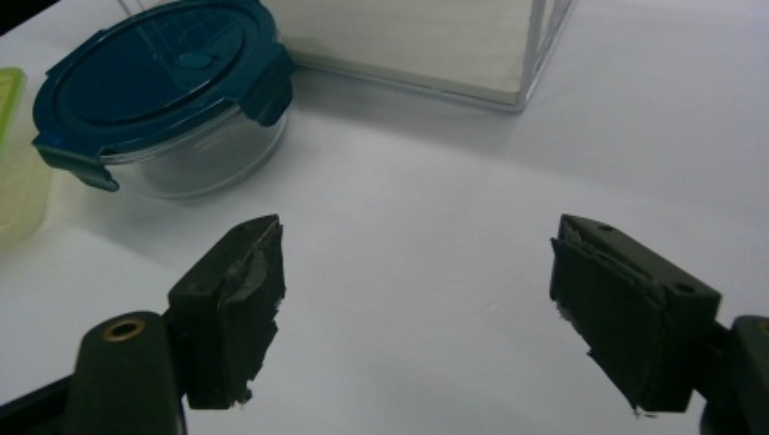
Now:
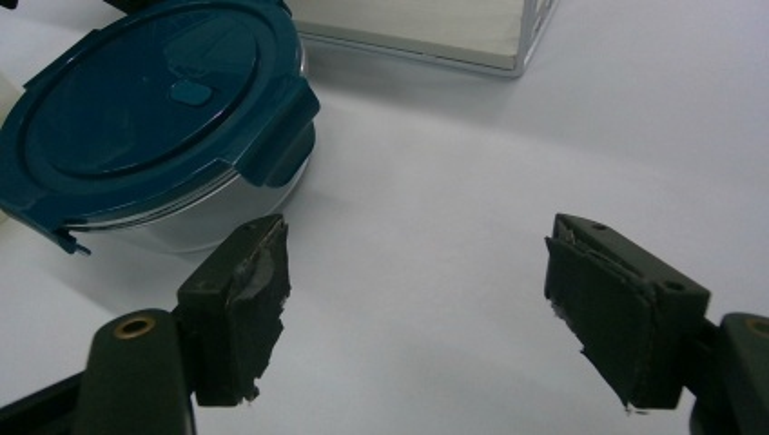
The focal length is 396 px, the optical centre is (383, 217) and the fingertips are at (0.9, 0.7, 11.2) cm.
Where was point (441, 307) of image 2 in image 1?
[442, 315]
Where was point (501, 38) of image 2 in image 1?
[504, 76]
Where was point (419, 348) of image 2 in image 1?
[419, 355]
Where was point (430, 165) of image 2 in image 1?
[431, 189]
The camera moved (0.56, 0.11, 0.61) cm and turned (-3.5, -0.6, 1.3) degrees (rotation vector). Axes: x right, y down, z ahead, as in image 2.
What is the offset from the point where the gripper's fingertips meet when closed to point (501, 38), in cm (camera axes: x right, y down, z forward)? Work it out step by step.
Same point in image 1: (504, 76)
Lens distortion: small
Corrected for the turn = (504, 76) rotated by (3.5, 0.6, -1.3) degrees = (508, 45)
Disparity in x = 508 - 501 = 7 px, too small to triangulate
Depth ≈ 23.9 cm
Right of the camera = (x - centre x) × depth / focal length = (501 - 383) × 23.9 / 396 = 7.1 cm
Down from the camera = (y - centre y) × depth / focal length = (38 - 217) × 23.9 / 396 = -10.8 cm
Offset = (right, down, depth) - fingertips = (7.1, -10.8, 23.9) - (0.9, 0.7, 11.2) = (6.2, -11.5, 12.7) cm
Between the fingers? no
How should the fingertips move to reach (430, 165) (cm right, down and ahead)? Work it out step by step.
Same point in image 1: (431, 189)
Lens distortion: small
Corrected for the turn = (431, 189) rotated by (3.5, 0.6, -1.3) degrees = (435, 163)
Disparity in x = 435 - 430 = 5 px, too small to triangulate
Depth ≈ 21.9 cm
Right of the camera = (x - centre x) × depth / focal length = (430 - 383) × 21.9 / 396 = 2.6 cm
Down from the camera = (y - centre y) × depth / focal length = (165 - 217) × 21.9 / 396 = -2.9 cm
Offset = (right, down, depth) - fingertips = (2.6, -2.9, 21.9) - (0.9, 0.7, 11.2) = (1.7, -3.6, 10.7) cm
Between the fingers? no
